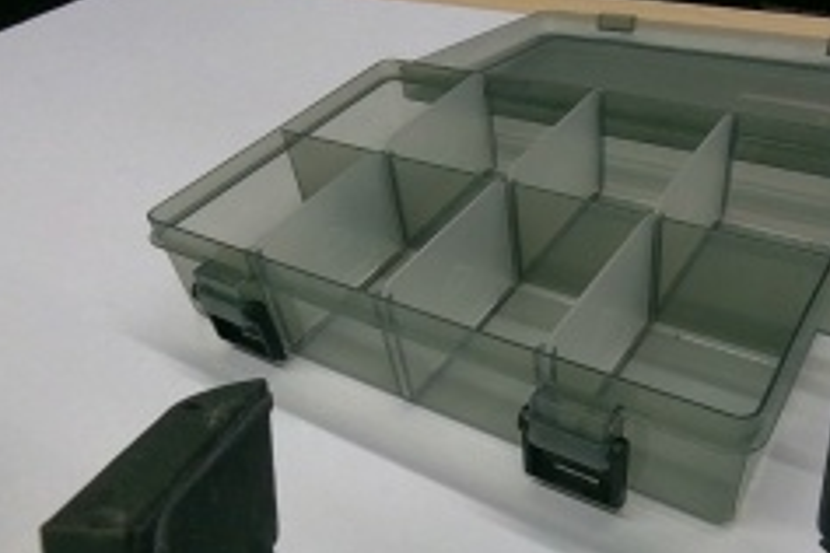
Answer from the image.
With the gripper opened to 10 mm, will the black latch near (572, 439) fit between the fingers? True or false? False
